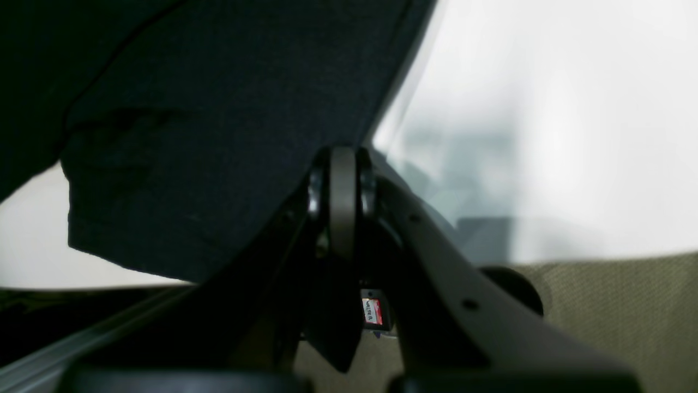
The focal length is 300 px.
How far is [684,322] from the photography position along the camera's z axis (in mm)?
652

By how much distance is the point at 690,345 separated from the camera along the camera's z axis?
25.80 inches

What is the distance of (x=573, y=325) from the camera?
0.730 m

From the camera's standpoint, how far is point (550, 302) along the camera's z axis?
73.8 centimetres

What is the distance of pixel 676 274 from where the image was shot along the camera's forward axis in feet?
2.100

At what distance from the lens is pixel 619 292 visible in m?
0.684

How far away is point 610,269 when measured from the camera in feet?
2.231
